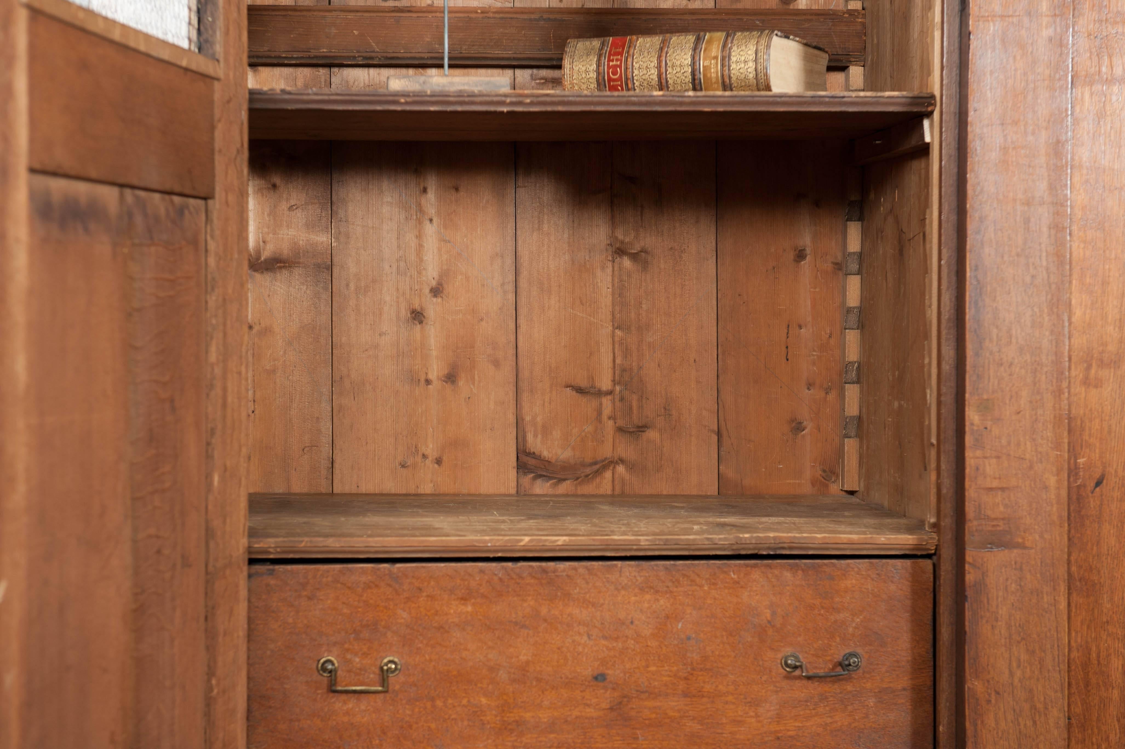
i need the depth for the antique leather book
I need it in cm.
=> 161
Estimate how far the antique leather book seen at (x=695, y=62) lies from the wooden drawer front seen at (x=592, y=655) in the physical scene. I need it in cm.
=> 84
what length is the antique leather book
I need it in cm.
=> 38
